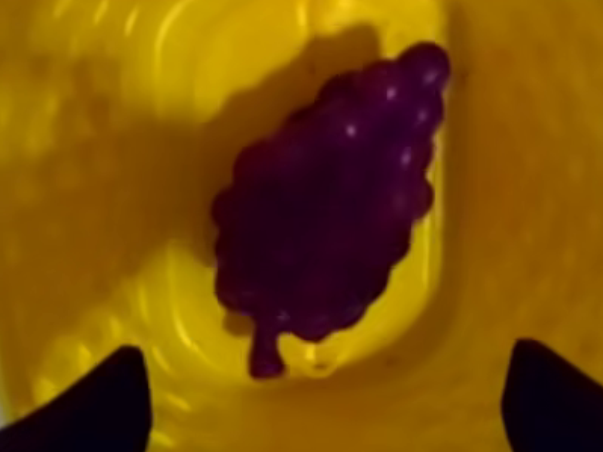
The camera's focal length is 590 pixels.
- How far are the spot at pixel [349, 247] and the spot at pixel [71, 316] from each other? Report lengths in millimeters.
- Approximately 101 mm.
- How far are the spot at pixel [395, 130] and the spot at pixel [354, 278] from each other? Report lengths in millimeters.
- Approximately 55 mm.
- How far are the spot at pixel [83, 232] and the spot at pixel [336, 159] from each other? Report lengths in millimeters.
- Approximately 93 mm.
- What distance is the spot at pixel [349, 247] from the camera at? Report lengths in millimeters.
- It's 208 mm away.
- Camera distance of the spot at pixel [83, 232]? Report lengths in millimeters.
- Estimated at 199 mm.
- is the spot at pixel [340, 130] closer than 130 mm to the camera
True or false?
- false
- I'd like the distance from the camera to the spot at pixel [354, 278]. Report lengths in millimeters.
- Roughly 212 mm.
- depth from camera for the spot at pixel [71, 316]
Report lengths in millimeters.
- The depth is 190 mm.
